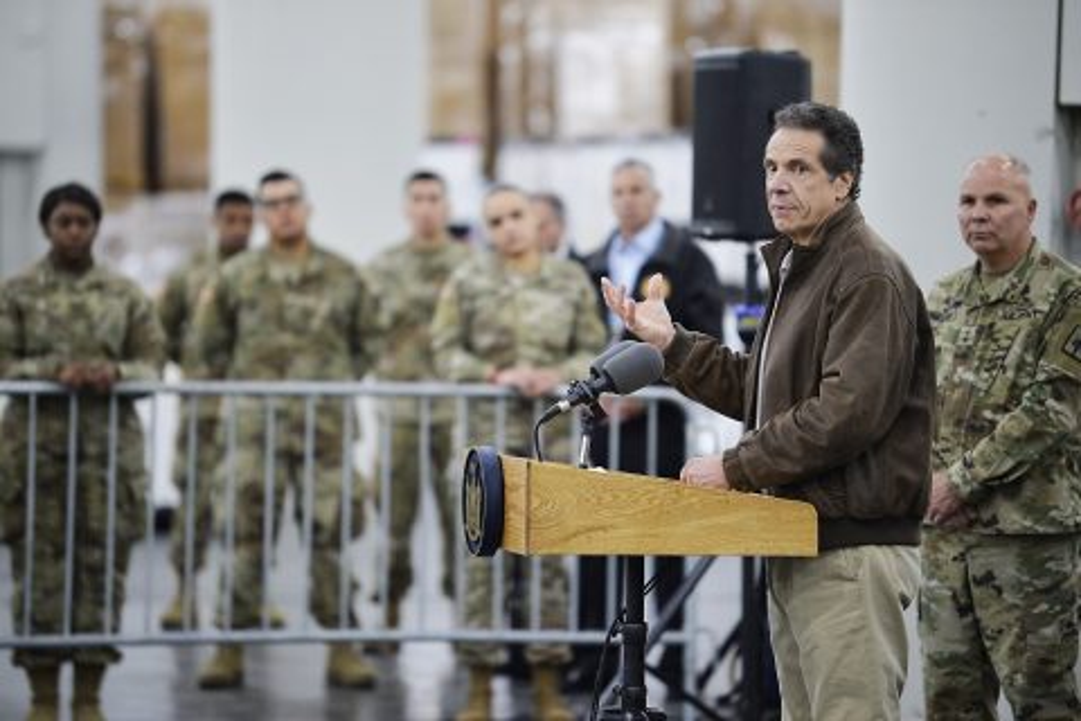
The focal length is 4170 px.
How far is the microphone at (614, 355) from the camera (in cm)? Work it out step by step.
Opposite edges: (590, 364), (641, 344)
True size across the view ≈ 13.4 cm
Size in the image = √((641 - 590)² + (364 - 344)²) = 55 px
Depth = focal length × true size / size in the image = 4170 × 13.4 / 55 = 1016.0 cm
